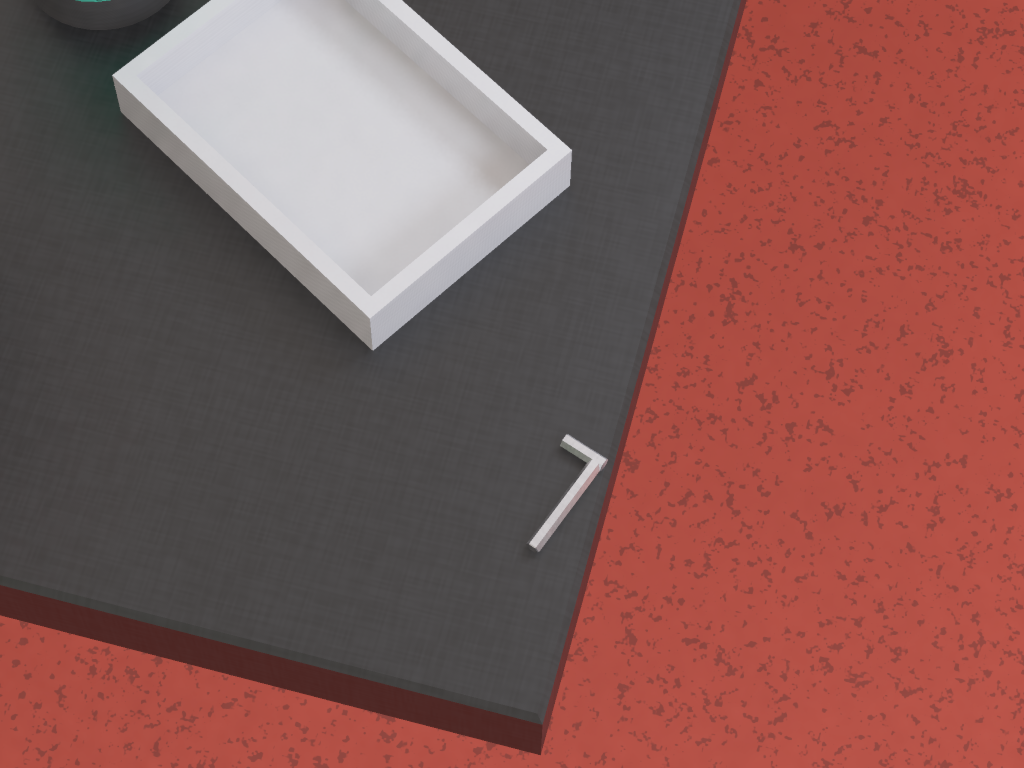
depth of the surface at x=292, y=2:
30.6 inches
the hex key at x=571, y=493 range from camera:
27.8 inches
distance camera to the tray at x=346, y=146:
29.7 inches
